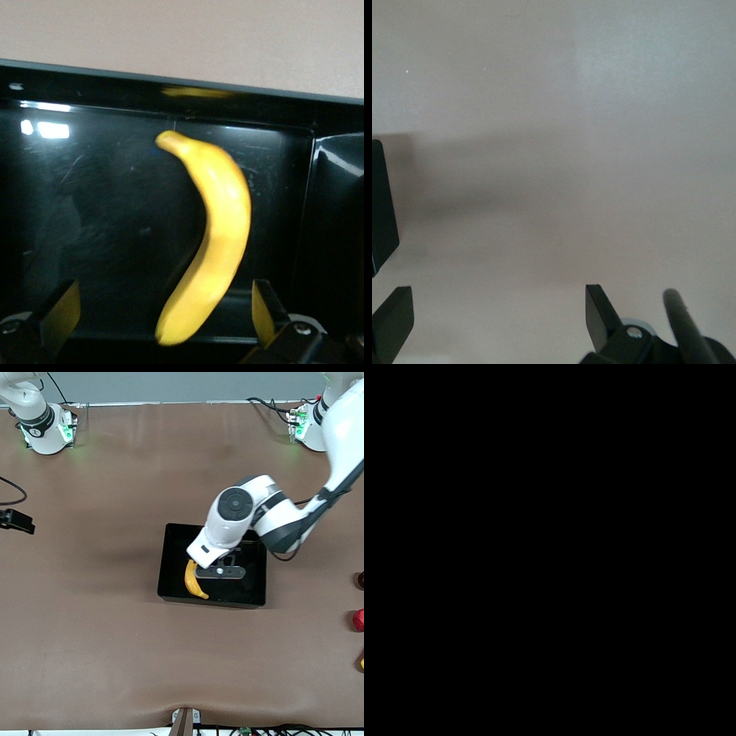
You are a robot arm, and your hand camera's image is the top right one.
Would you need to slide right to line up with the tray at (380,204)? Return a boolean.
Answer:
False
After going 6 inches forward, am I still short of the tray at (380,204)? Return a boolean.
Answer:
True
